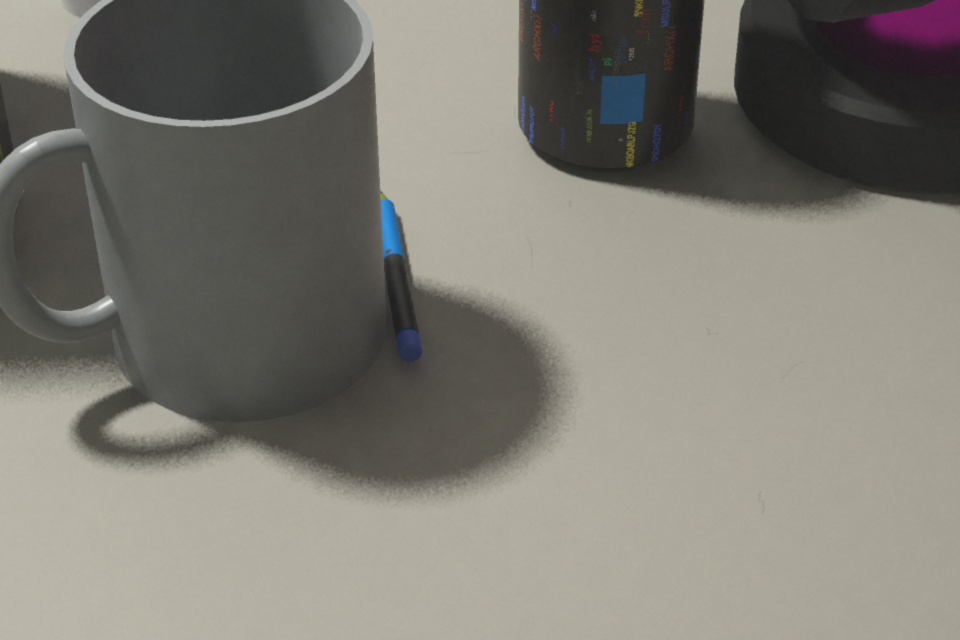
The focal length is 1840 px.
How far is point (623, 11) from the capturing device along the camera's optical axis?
2.086ft

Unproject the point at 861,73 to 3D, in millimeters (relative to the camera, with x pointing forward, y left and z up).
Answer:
(673, -140, 90)

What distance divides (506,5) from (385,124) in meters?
0.102

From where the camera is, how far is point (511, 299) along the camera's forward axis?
2.063 ft

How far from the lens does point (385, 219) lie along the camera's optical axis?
651mm

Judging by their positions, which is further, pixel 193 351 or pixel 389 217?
pixel 389 217

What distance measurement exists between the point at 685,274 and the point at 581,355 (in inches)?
2.25

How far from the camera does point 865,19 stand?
2.196ft

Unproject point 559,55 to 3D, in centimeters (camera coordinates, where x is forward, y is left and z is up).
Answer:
(65.4, -2.8, 9.4)

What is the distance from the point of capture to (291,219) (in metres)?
0.538

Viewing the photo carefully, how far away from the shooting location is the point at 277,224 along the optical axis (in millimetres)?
537

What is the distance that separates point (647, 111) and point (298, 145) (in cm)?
18.2

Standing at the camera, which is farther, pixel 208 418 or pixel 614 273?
pixel 614 273

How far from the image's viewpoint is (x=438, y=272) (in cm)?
64.0

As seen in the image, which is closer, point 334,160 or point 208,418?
point 334,160

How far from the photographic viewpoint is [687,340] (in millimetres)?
612

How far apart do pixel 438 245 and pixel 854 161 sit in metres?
0.156
